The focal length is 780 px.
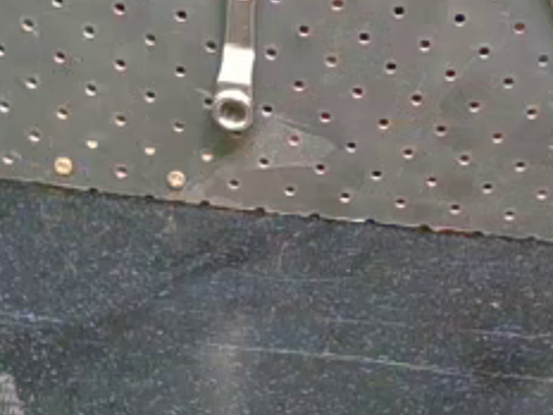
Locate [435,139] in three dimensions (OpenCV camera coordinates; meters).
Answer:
(0.072, -0.030, 0.340)

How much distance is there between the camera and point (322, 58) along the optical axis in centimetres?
32.7

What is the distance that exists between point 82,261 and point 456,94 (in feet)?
0.568

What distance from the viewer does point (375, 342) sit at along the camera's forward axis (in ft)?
1.004

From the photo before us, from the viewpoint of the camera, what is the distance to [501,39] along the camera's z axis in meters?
0.312

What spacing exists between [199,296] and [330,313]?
5.3 centimetres

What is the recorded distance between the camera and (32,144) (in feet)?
1.199

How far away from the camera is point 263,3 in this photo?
1.044ft

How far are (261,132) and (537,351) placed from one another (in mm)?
150

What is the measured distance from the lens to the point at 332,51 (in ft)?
1.065

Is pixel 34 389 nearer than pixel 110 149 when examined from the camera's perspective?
Yes

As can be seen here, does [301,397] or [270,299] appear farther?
[270,299]

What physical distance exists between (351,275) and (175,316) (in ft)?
0.248

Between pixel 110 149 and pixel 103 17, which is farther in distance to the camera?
pixel 110 149

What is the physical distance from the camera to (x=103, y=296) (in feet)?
1.055

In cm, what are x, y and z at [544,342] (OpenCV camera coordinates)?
(10.9, 5.5, 30.8)

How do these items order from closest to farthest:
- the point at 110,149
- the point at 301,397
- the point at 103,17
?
the point at 301,397 < the point at 103,17 < the point at 110,149

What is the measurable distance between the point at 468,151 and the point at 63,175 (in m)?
0.186

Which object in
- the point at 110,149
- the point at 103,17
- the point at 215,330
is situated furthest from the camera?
the point at 110,149

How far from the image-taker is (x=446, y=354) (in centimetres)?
30.2

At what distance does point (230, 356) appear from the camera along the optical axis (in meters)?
0.299

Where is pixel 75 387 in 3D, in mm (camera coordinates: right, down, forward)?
(-68, 62, 287)

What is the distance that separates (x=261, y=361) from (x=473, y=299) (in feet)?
0.314
